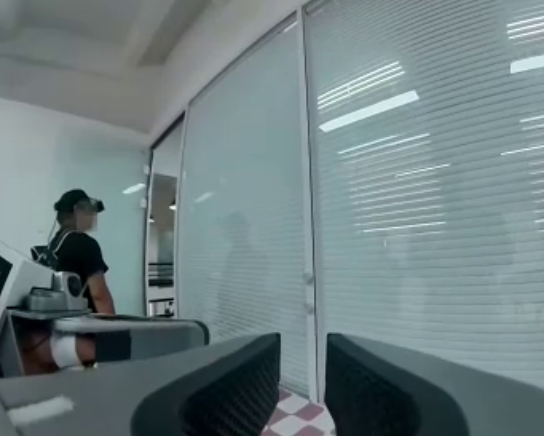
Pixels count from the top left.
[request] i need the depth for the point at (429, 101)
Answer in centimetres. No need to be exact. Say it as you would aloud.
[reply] fifty-two centimetres
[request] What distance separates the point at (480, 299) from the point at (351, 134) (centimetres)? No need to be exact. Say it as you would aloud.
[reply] fifty-eight centimetres
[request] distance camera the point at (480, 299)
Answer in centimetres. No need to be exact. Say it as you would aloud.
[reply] forty centimetres
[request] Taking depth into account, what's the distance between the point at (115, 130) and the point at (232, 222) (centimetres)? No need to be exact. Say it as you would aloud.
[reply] one hundred ninety-five centimetres
